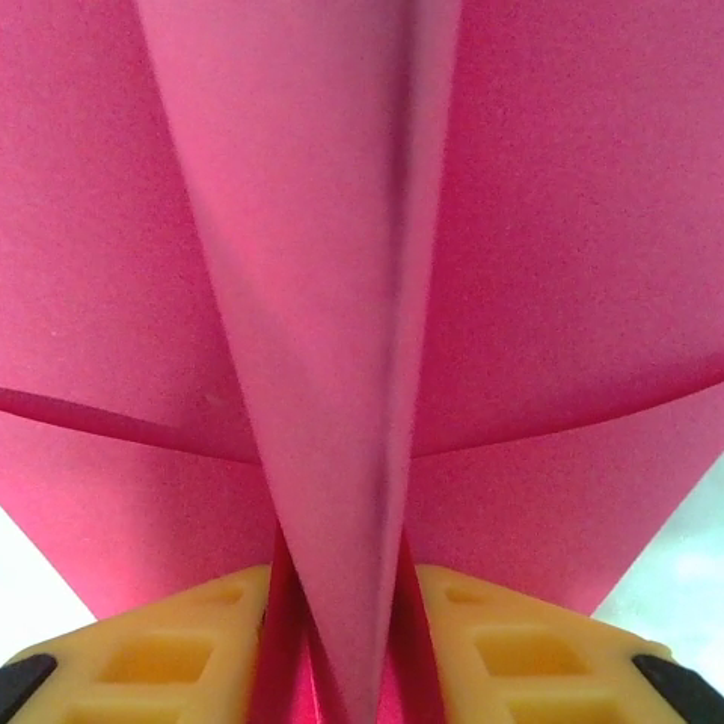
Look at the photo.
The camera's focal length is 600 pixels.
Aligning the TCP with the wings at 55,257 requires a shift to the left.
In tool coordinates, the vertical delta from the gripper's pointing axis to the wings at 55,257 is 2.1 in up.
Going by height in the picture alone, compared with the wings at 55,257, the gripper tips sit lower.
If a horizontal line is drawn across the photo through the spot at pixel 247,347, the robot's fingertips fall below it.
